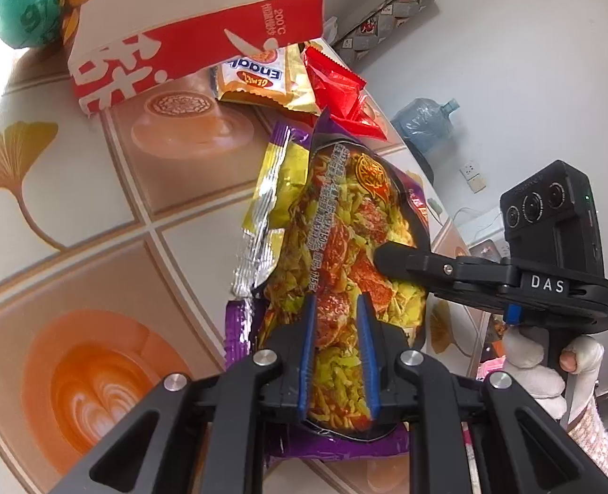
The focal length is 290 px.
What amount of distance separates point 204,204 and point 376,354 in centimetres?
11.7

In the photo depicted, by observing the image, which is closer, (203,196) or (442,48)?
(203,196)

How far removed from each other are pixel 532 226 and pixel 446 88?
4.720 feet

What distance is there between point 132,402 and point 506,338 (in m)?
0.21

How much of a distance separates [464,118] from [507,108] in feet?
0.82

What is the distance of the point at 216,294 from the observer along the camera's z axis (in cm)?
13.8

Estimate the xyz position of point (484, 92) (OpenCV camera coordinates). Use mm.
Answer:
(894, -780, 1103)

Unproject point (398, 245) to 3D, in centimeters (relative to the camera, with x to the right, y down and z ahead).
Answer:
(4.9, -0.1, 14.7)

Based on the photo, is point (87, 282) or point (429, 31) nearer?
point (87, 282)

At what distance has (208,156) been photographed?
165mm

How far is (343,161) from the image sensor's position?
0.507 feet

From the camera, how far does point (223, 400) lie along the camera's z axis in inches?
2.55

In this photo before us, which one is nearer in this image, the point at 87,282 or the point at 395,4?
the point at 87,282

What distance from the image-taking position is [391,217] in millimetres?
168

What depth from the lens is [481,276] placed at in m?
0.11

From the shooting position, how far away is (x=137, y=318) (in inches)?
4.32

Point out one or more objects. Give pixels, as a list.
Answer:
- tiled bench [49,200]

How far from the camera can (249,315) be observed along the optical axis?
0.358ft
